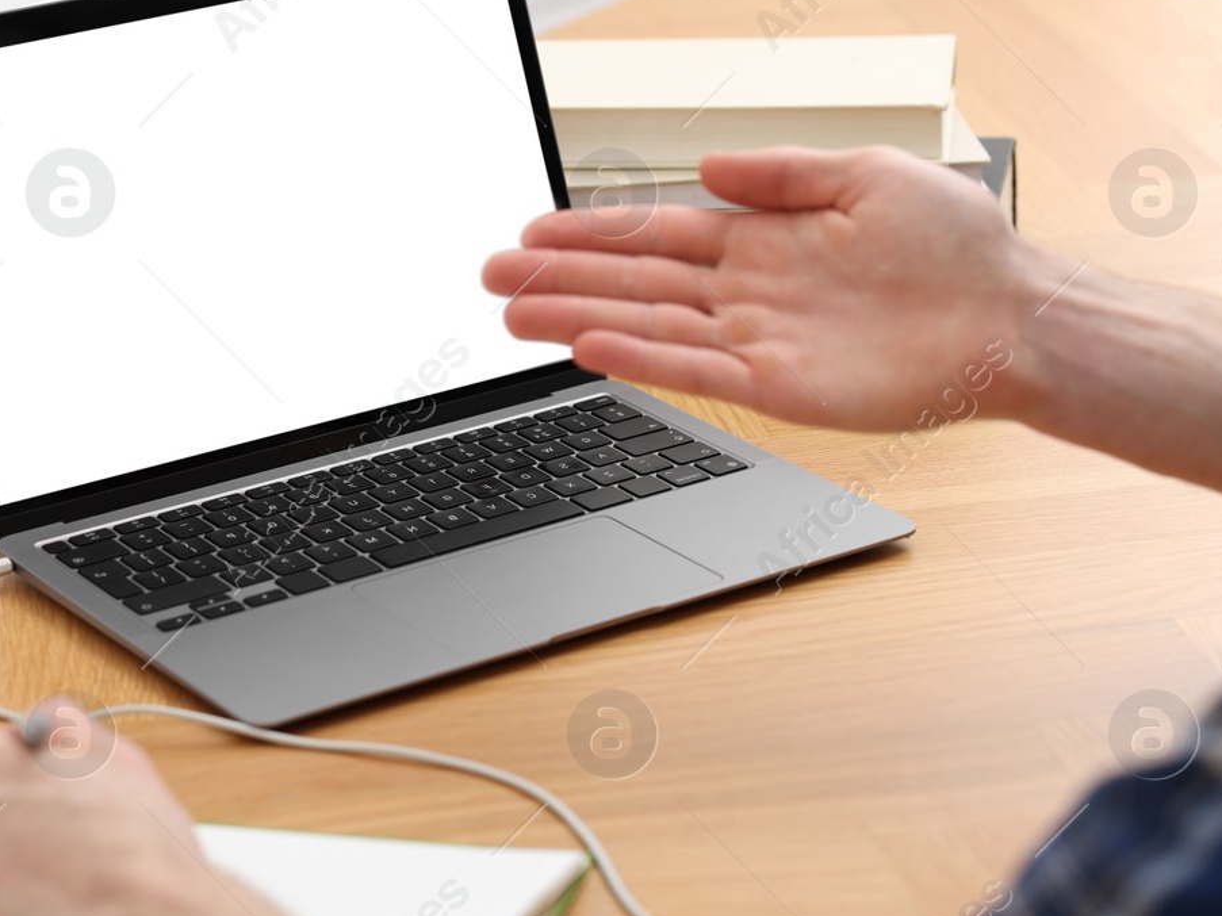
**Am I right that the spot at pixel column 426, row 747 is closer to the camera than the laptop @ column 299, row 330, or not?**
yes

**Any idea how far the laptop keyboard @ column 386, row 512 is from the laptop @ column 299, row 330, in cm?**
8.6cm

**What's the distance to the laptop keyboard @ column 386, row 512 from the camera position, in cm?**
109.9cm

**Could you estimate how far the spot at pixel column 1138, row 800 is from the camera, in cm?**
69.7cm

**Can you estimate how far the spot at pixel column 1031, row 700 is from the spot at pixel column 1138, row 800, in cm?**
30.4cm

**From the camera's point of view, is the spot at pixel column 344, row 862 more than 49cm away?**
yes

